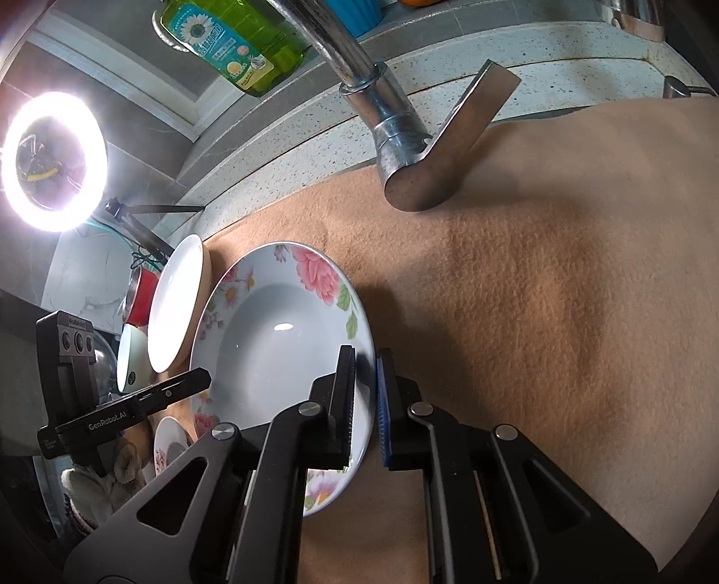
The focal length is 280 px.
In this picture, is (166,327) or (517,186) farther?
(166,327)

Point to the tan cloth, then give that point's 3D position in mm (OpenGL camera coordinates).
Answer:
(539,292), at (85, -4, -111)

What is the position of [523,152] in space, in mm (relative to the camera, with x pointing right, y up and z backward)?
(98, 79, -130)

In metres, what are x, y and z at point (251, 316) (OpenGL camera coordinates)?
(-0.083, -0.025, -0.198)

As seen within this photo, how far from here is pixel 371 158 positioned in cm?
25.9

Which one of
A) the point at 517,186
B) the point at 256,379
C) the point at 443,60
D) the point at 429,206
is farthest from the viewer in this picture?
the point at 443,60

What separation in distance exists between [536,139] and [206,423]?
12.04 inches

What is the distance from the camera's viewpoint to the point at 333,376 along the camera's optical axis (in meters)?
0.098

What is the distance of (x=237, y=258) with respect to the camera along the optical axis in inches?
10.47

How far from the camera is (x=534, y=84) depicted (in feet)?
0.572

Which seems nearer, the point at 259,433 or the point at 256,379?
the point at 259,433

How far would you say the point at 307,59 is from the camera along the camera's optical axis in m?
0.262

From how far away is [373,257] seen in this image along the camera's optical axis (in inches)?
6.67

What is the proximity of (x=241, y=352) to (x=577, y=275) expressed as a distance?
8.94 inches

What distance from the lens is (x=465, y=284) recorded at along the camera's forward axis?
13.3 cm

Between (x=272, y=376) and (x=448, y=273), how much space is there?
0.444ft

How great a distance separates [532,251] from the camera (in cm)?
11.7

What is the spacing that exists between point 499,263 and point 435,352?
2.19 inches
